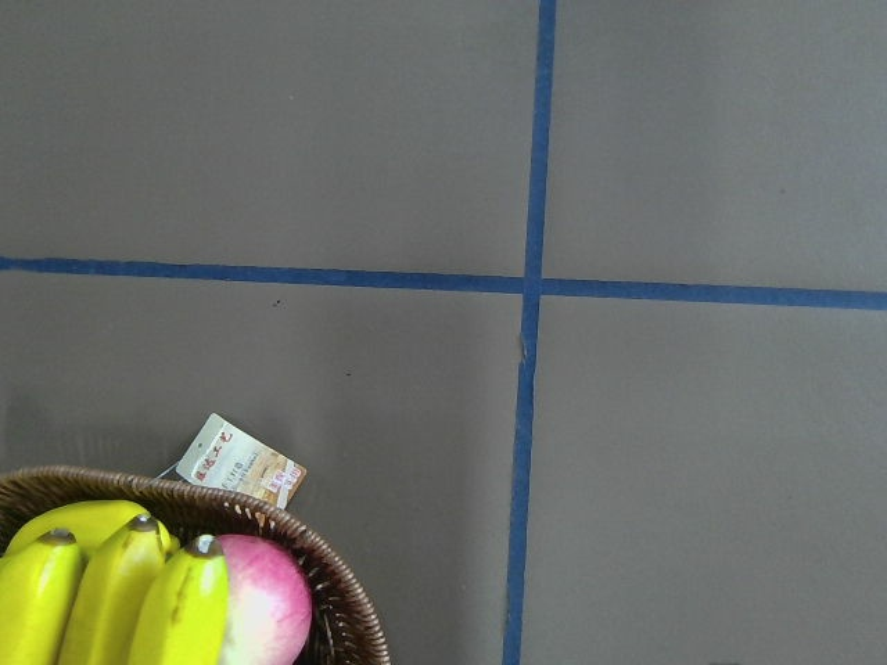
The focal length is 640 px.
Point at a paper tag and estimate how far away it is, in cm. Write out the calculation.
Location: (244, 464)
Endpoints: (190, 444), (287, 503)
Span in the image = √((287 - 190)² + (503 - 444)²) = 114 px
Actual span ≈ 7.3 cm
Distance from the camera = focal length · actual span / span in the image = 640 · 7.3 / 114 = 41.0 cm
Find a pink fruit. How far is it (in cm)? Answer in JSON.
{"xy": [270, 604], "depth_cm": 32.9}
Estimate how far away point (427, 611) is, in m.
0.385
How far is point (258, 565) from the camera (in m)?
0.337
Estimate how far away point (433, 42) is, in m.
0.402
